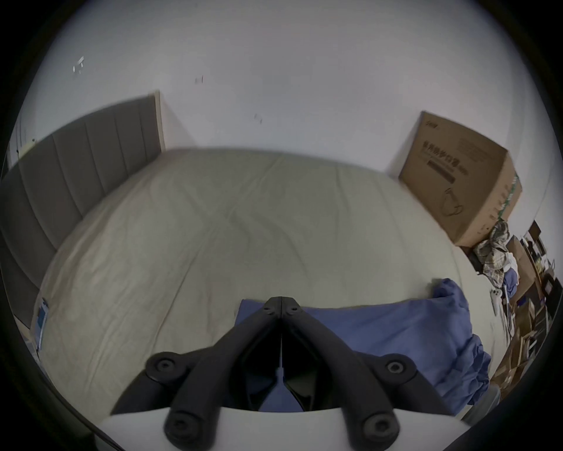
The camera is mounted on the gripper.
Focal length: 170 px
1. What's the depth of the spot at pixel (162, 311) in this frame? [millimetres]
about 205 millimetres
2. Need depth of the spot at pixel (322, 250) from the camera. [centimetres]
about 35.6 centimetres
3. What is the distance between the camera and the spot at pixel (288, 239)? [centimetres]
about 36.7 centimetres
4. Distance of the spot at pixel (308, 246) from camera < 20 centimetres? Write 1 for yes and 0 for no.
0
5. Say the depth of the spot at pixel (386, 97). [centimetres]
about 58.7 centimetres
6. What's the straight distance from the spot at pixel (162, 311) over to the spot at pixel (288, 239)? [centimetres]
about 29.1 centimetres
